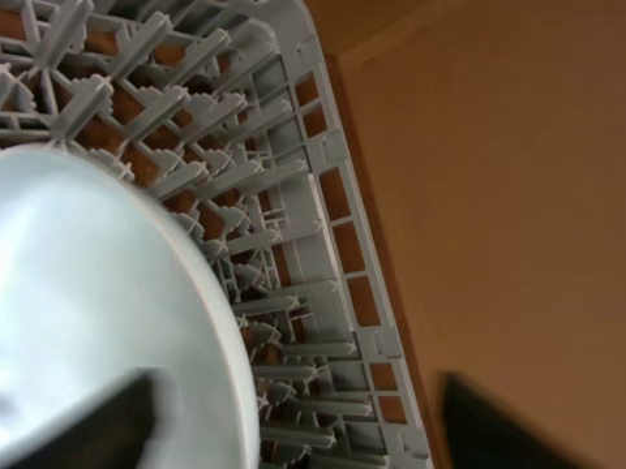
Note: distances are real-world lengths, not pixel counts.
Between the point at <163, 276> and the point at <575, 206>, how far is it? Use a full sentence. -> Measured point to point, the point at <575, 206> and the point at <163, 276> are 16.8 inches apart.
Between the point at <31, 388> and the point at <251, 306>, how far is it? Use a full sentence. -> Measured point to point, the point at <251, 306> and the point at <31, 388> are 7.6 inches apart.
Between the point at <611, 233> and the point at <470, 362>, how far is it? Use a full sentence. -> Measured point to point, the point at <470, 362> and the point at <611, 233> are 8.3 inches apart.
